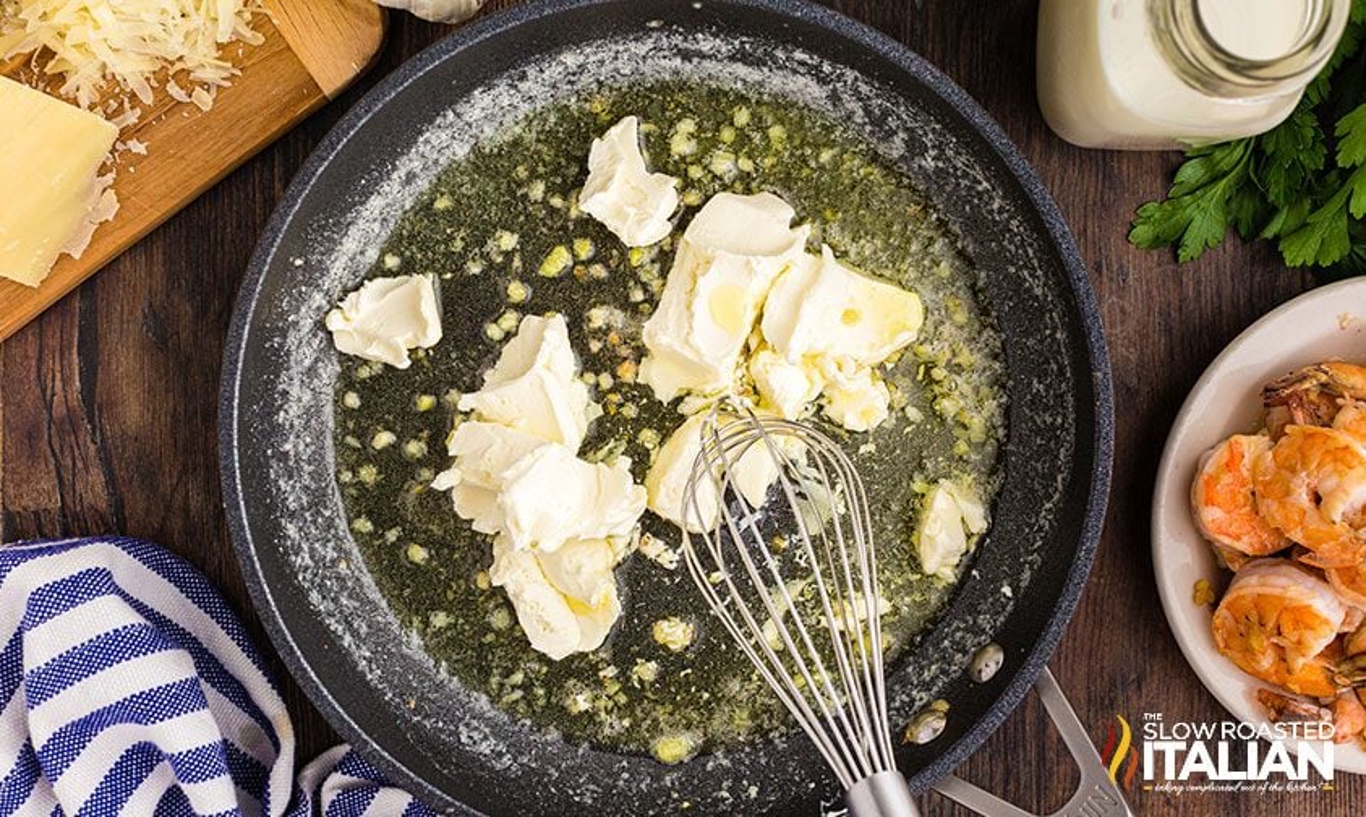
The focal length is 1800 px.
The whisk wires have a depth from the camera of 58.5 cm.
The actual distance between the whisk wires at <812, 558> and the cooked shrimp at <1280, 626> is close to 16.0 cm.
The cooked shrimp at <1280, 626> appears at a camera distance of 60.1 cm.
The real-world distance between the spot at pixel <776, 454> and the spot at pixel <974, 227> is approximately 11.0 cm.
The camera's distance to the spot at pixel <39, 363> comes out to 64.4 cm.
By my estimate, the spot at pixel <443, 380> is 63.0 cm from the camera.
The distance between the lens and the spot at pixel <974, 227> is 63.0 cm.
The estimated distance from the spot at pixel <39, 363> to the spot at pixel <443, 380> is 14.7 cm.
